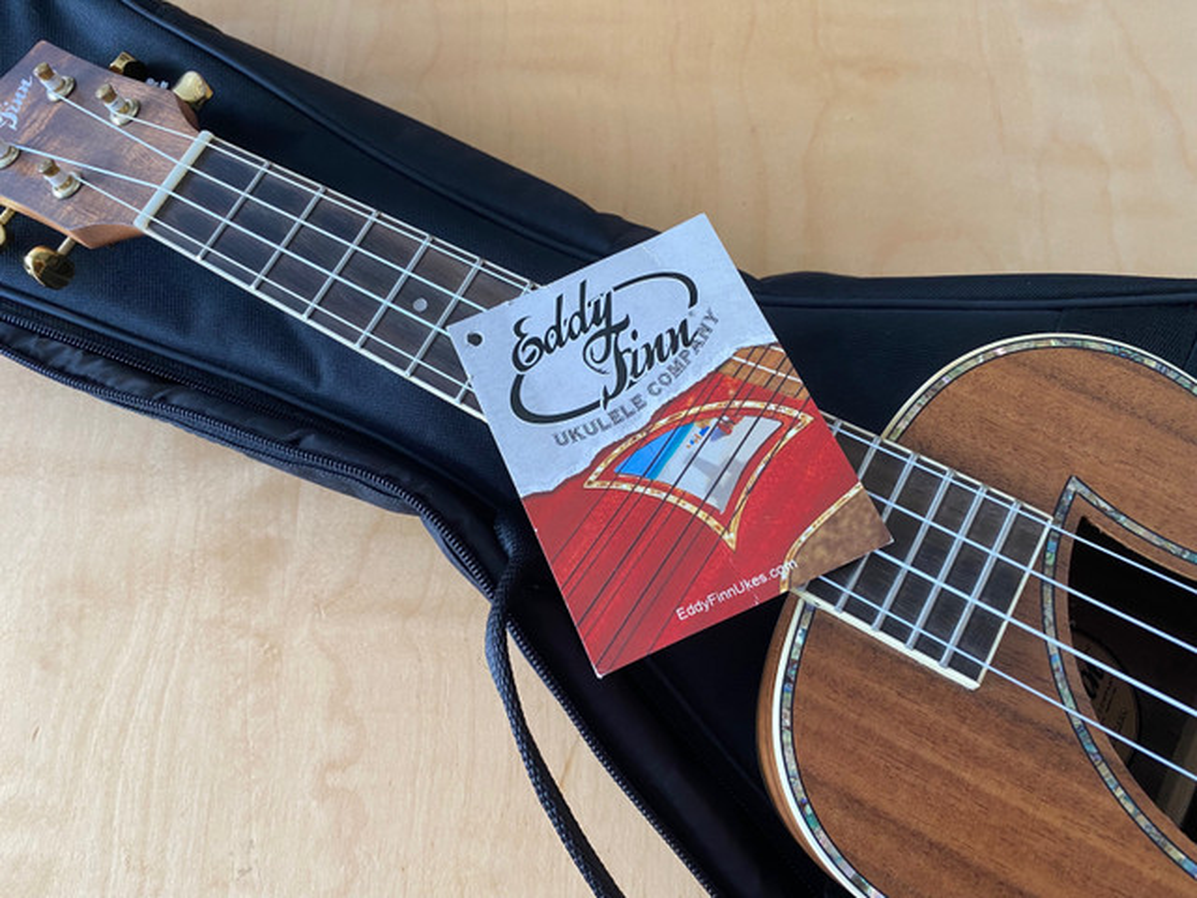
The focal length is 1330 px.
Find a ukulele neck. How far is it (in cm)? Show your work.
Position in the image: (330, 262)
Edge pixels: (169, 184), (453, 322)
Size in pixels = √((453 − 169)² + (322 − 184)²) = 316 px
True size ≈ 9.4 cm
Depth = focal length × true size ÷ size in pixels = 1330 × 9.4 ÷ 316 = 39.6 cm
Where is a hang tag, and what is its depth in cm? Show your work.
Position in the image: (663, 446)
Edge pixels: (565, 277), (756, 603)
Size in pixels = √((756 − 565)² + (603 − 277)²) = 378 px
True size ≈ 10.4 cm
Depth = focal length × true size ÷ size in pixels = 1330 × 10.4 ÷ 378 = 36.6 cm
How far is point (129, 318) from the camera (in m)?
0.425
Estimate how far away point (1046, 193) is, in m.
0.481
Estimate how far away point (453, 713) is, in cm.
44.1
